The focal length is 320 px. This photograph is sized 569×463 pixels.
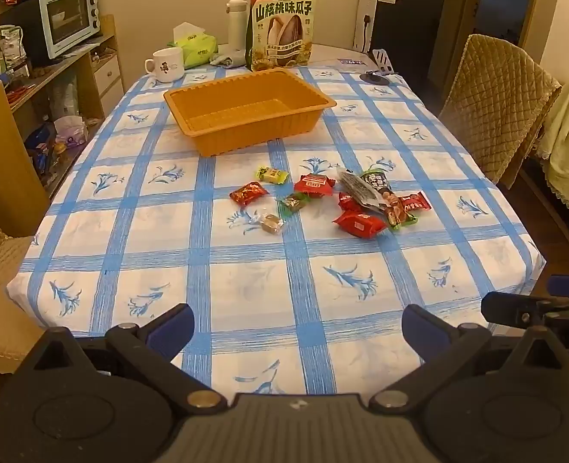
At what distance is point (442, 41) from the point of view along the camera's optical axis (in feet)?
7.867

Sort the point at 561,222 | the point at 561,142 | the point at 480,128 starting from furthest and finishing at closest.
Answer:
the point at 561,222 > the point at 561,142 > the point at 480,128

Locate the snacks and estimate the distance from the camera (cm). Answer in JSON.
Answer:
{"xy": [316, 184], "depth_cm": 42.5}

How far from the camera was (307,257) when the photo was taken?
384mm

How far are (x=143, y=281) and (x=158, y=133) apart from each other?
1.141 ft

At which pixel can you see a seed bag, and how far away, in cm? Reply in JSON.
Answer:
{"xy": [283, 28], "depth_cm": 74.3}

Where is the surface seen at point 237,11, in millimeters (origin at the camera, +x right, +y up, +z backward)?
(-160, 706, -853)

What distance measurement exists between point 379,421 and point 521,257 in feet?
1.581

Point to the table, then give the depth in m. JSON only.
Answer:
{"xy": [264, 301], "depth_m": 0.340}

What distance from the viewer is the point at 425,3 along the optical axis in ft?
3.184

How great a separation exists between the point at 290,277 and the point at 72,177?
0.436 meters

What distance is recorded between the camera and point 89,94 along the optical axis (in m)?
1.163

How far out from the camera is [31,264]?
35.2cm

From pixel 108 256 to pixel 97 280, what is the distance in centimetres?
3.9

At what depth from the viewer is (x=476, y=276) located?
368 millimetres

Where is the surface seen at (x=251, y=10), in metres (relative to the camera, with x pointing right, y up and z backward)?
(-0.089, 0.553, -0.665)

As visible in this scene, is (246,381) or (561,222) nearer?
(246,381)

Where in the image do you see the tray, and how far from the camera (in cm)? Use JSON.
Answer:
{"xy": [249, 109], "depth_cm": 64.1}

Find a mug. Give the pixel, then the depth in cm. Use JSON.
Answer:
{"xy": [165, 64], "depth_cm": 72.2}

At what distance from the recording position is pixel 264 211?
0.436 metres

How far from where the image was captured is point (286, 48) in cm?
79.5

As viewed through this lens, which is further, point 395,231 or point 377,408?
point 395,231
